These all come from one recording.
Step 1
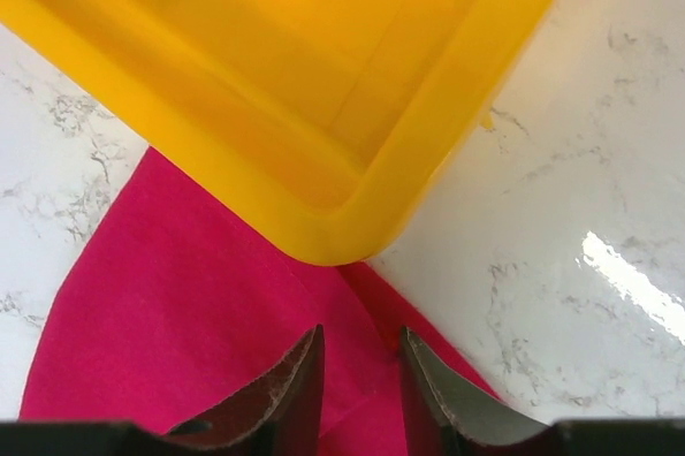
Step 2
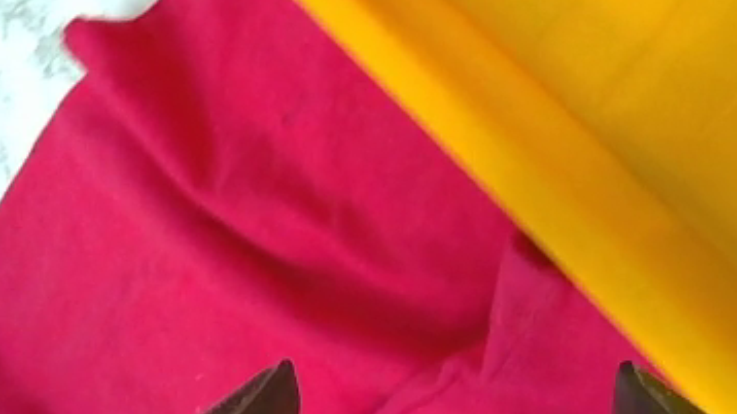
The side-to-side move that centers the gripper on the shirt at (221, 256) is 8.9 cm to the left.
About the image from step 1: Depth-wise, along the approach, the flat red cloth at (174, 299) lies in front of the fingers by 3.3 cm.
